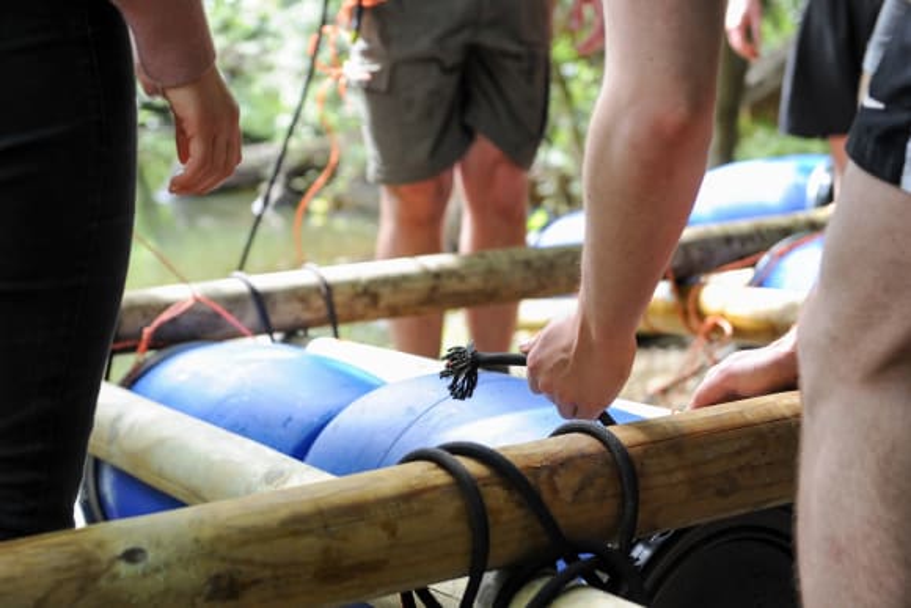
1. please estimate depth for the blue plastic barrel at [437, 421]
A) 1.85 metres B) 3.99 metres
B)
